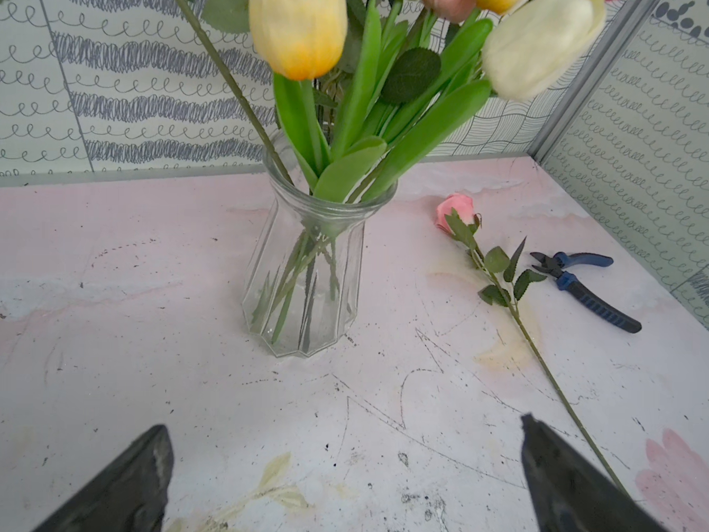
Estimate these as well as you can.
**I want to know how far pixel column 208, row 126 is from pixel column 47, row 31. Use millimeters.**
Roughly 168 millimeters

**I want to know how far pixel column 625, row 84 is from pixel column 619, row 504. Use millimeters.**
Roughly 777 millimeters

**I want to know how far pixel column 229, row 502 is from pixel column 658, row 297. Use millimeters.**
Roughly 625 millimeters

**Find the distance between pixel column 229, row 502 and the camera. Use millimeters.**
Roughly 265 millimeters

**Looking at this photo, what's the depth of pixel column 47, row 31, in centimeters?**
Roughly 31.6 centimeters

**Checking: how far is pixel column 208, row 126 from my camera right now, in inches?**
Roughly 17.5 inches

